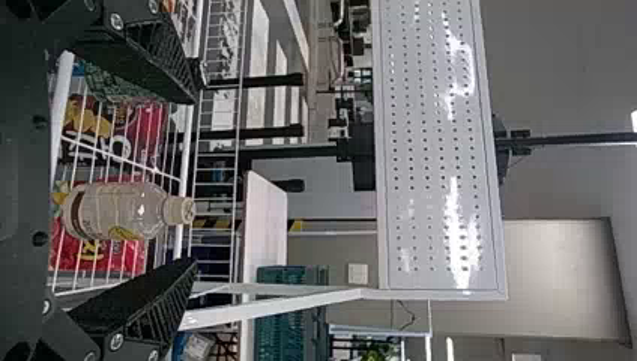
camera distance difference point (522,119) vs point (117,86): 2.48 metres
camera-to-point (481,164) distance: 0.53 metres
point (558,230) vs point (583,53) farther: point (583,53)
